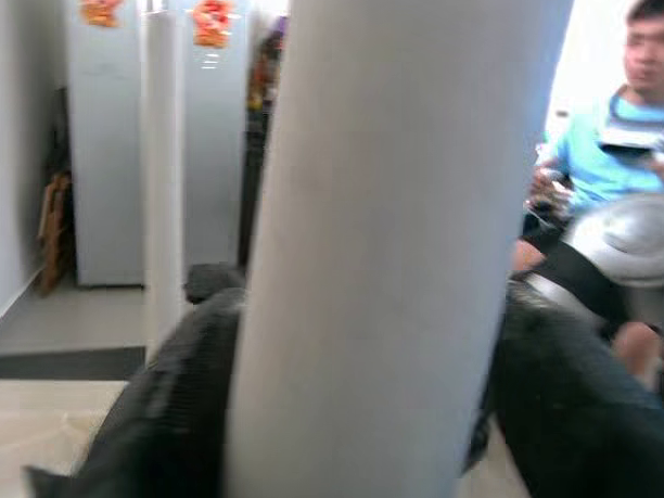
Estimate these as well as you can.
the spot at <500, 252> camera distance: 6.1cm.
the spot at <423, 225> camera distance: 5.4cm.
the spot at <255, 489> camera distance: 6.2cm.
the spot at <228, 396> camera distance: 6.5cm.
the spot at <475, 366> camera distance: 6.3cm.
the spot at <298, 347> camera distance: 5.7cm.
